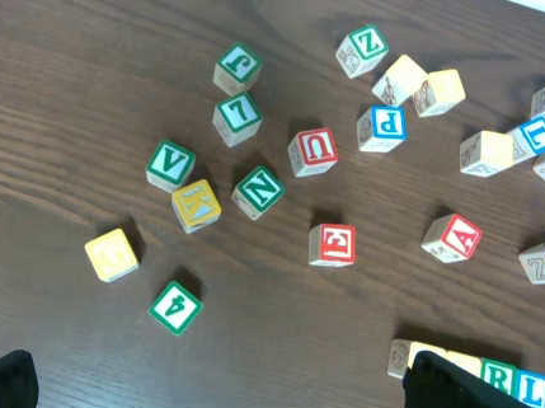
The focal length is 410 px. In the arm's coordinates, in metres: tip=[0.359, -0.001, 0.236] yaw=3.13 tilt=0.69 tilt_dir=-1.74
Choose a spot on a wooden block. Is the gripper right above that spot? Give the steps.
Wooden block: at (236, 115)
Spot straight below the gripper: (177, 337)
Offset right in the image ≈ 0.042 m
Offset up in the image ≈ 0.178 m
Image right, in the arm's axes = (cos(yaw), sin(yaw)) = (cos(3.13), sin(3.13)) = (-1.000, 0.012)
Image up, in the arm's axes = (-sin(yaw), cos(yaw)) = (-0.012, -1.000)
Move = offset right · image right + offset up · image up = 0.042 · (-1.000, 0.012) + 0.178 · (-0.012, -1.000) = (-0.044, -0.177) m
Goal = tip + move = (0.359, -0.001) + (-0.044, -0.177) = (0.315, -0.178) m
Length of the move = √((-0.044)² + (-0.177)²) = 0.182 m
Lined up (within 0.02 m)? 0.182 ≥ 0.02, so no
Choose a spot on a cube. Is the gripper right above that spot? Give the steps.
Cube: at (109, 253)
Spot straight below the gripper: (177, 337)
Offset right in the image ≈ -0.053 m
Offset up in the image ≈ 0.061 m
Image right, in the arm's axes = (cos(yaw), sin(yaw)) = (cos(3.13), sin(3.13)) = (-1.000, 0.012)
Image up, in the arm's axes = (-sin(yaw), cos(yaw)) = (-0.012, -1.000)
Move = offset right · image right + offset up · image up = -0.053 · (-1.000, 0.012) + 0.061 · (-0.012, -1.000) = (0.052, -0.062) m
Goal = tip + move = (0.359, -0.001) + (0.052, -0.062) = (0.411, -0.063) m
Length of the move = √(0.052² + (-0.062)²) = 0.081 m
Lined up (within 0.02 m)? 0.081 ≥ 0.02, so no
